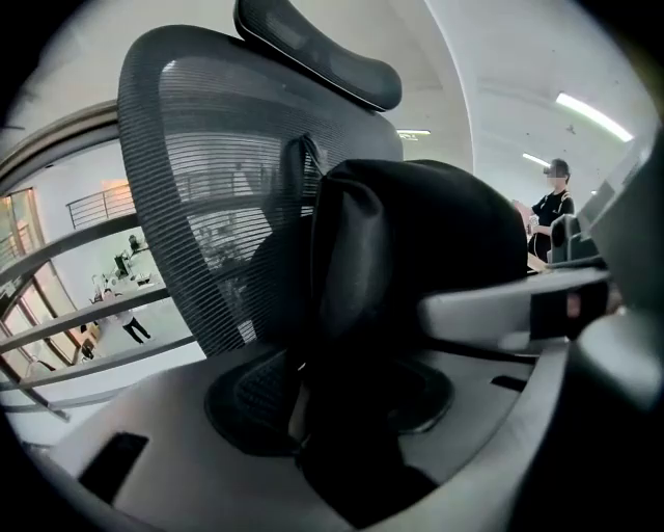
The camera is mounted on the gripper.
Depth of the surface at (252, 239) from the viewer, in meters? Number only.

0.143

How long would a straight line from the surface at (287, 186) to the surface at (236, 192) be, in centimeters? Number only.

5.8

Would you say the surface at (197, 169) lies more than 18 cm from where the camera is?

nope

